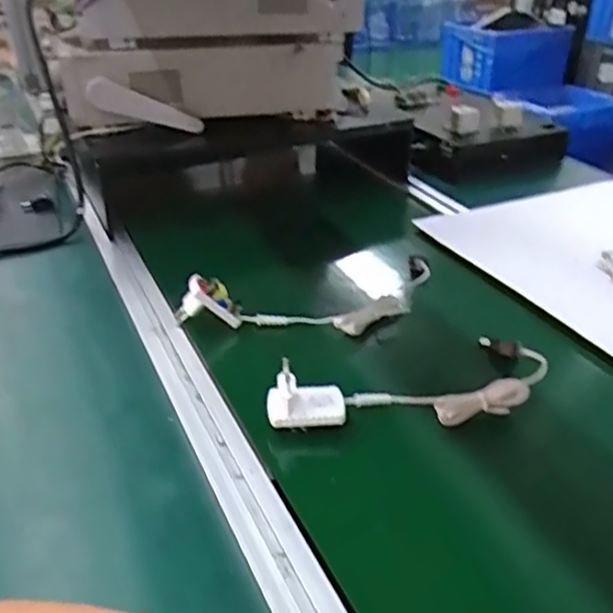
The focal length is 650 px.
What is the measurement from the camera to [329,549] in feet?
1.809

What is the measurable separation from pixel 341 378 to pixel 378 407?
0.379 feet

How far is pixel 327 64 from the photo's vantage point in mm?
928

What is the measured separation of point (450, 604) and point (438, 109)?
0.914 metres

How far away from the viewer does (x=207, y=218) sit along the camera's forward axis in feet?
3.004

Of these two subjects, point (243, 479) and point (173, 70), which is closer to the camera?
point (243, 479)

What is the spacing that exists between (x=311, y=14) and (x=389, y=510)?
2.137ft

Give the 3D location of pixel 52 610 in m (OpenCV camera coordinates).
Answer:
(-0.101, 0.121, 0.261)

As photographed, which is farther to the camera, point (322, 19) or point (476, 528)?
point (322, 19)

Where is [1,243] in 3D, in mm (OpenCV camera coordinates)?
(-373, -77, 801)

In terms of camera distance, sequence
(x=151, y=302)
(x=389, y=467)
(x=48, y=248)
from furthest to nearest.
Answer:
1. (x=48, y=248)
2. (x=151, y=302)
3. (x=389, y=467)

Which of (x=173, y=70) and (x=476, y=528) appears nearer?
(x=476, y=528)

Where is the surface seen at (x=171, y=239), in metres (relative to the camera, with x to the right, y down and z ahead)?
(-0.183, -0.091, 0.890)

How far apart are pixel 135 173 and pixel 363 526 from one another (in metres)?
0.662

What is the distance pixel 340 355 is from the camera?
2.171 feet

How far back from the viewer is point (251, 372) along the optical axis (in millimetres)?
664

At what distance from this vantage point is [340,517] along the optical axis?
0.548 metres

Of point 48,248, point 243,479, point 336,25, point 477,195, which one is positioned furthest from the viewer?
point 477,195

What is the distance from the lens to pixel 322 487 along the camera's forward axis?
53.9 centimetres

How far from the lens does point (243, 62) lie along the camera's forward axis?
87.8cm

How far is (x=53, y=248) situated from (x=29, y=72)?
32.27 inches

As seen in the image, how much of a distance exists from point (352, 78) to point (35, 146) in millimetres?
548

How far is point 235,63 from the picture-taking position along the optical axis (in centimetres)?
86.9
